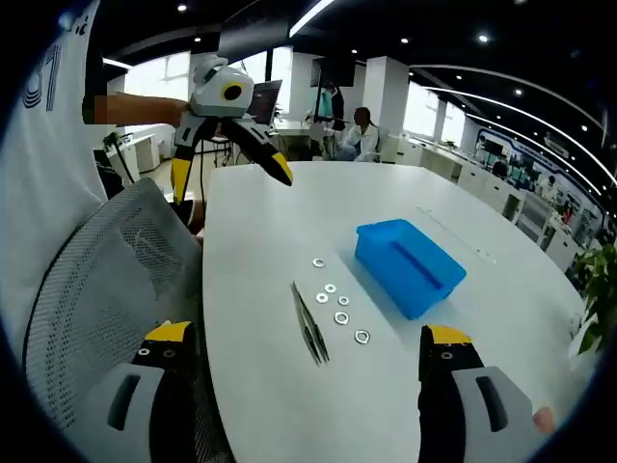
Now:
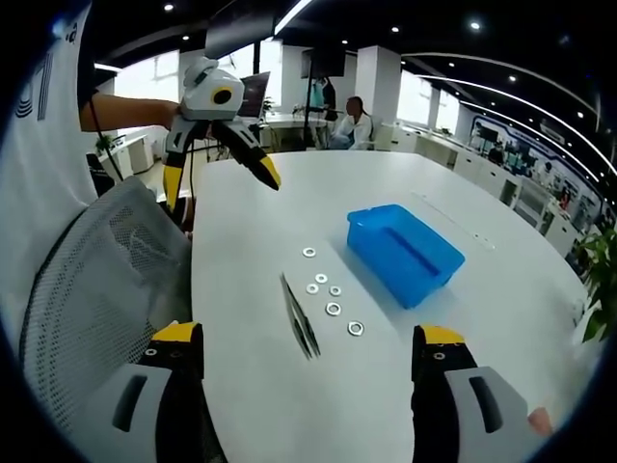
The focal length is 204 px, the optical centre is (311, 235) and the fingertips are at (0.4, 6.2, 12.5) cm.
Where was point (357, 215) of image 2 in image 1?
[365, 229]
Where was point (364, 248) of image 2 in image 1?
[372, 260]
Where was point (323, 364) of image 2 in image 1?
[331, 370]
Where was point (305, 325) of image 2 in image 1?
[315, 333]
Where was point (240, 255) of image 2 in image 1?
[251, 261]
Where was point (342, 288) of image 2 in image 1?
[350, 299]
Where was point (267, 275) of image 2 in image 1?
[278, 283]
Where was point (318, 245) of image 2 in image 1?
[327, 256]
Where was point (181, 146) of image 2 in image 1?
[190, 140]
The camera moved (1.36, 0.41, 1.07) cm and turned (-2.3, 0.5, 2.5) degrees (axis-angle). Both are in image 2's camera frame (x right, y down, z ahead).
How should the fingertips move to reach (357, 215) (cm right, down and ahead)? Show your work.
Match in image 1: (365, 229)
Lens distortion: small
Corrected for the turn = (365, 229) rotated by (2.3, -0.5, -2.5) degrees = (363, 219)
Parallax in x = 363 − 357 = 6 px, too small to triangulate
Depth by eye ≈ 31.9 cm
Right of the camera ≈ 7.4 cm
Down from the camera ≈ -3.2 cm
From the fingertips = (right, down, depth) − fingertips = (7.4, -3.2, 31.9) − (0.4, 6.2, 12.5) = (7.0, -9.4, 19.4) cm
Between the fingers? no
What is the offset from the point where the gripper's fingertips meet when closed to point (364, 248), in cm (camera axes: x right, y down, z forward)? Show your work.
Match in image 1: (372, 260)
Lens distortion: small
Corrected for the turn = (372, 260) rotated by (2.3, -0.5, -2.5) degrees = (371, 249)
Parallax in x = 371 − 364 = 7 px, too small to triangulate
Depth by eye ≈ 29.3 cm
Right of the camera ≈ 7.9 cm
Down from the camera ≈ 1.8 cm
From the fingertips = (right, down, depth) − fingertips = (7.9, 1.8, 29.3) − (0.4, 6.2, 12.5) = (7.5, -4.4, 16.8) cm
Between the fingers? no
